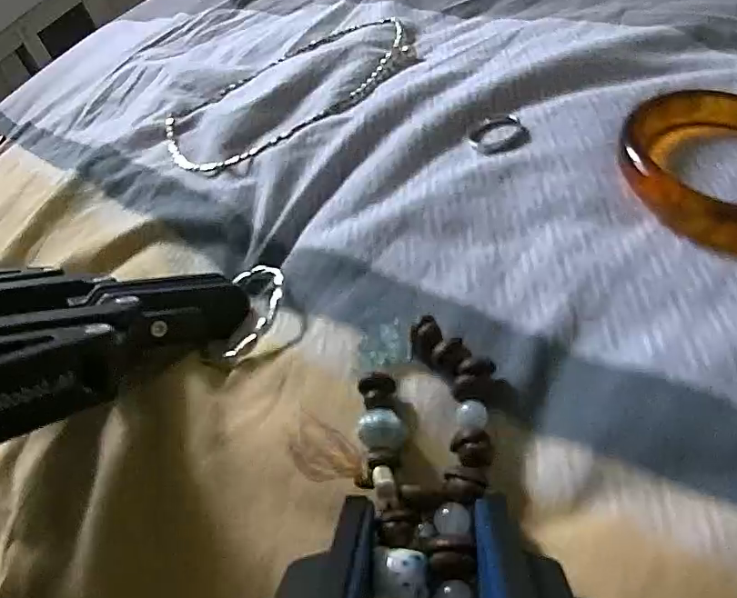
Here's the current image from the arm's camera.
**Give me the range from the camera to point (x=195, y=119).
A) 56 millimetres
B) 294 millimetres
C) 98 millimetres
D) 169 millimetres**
B) 294 millimetres

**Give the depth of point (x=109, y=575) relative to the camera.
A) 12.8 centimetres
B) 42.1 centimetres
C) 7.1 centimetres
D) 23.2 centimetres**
A) 12.8 centimetres

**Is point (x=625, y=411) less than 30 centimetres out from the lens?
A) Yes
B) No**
A) Yes

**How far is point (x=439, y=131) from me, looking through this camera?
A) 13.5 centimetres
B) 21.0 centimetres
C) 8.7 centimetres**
B) 21.0 centimetres

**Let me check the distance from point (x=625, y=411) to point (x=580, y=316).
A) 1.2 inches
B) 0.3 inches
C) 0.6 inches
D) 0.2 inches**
A) 1.2 inches

